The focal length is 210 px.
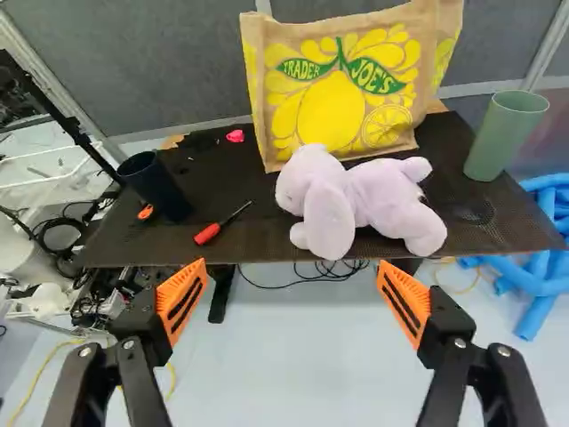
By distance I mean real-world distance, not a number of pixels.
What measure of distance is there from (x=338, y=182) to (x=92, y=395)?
31.8 cm

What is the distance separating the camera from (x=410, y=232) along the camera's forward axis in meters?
0.361

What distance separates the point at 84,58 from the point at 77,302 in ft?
2.686

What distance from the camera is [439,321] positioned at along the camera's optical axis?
11.1 centimetres

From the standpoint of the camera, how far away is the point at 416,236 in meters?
0.365

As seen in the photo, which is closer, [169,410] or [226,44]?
[226,44]

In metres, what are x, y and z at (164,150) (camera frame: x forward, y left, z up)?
(0.815, 0.486, 0.276)

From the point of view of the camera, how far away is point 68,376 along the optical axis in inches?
3.50

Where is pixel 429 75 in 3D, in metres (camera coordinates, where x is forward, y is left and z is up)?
(0.456, -0.305, 0.323)

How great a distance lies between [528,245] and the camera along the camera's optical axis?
370 mm

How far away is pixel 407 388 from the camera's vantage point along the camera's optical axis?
0.730 metres

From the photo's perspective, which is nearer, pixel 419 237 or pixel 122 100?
pixel 419 237

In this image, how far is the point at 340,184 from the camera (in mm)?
331

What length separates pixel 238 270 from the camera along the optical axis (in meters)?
1.096

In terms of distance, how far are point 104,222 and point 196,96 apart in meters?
0.536

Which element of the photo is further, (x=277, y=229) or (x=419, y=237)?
(x=277, y=229)

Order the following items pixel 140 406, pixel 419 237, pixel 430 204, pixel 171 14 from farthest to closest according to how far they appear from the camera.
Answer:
pixel 171 14
pixel 430 204
pixel 419 237
pixel 140 406

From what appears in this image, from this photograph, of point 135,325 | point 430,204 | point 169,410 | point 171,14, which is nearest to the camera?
point 135,325

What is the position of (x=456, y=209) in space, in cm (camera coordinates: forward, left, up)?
(43.5, -34.3, 2.7)

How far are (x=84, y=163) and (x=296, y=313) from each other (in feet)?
3.079

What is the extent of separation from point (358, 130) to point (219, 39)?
0.513 m

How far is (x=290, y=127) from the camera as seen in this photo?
1.756 ft

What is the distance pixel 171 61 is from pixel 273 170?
1.678 ft
